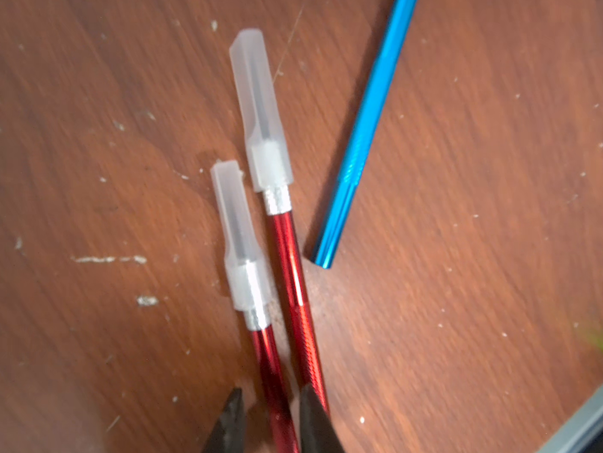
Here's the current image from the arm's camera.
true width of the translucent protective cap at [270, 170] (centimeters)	1.2
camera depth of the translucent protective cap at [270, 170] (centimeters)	9.0
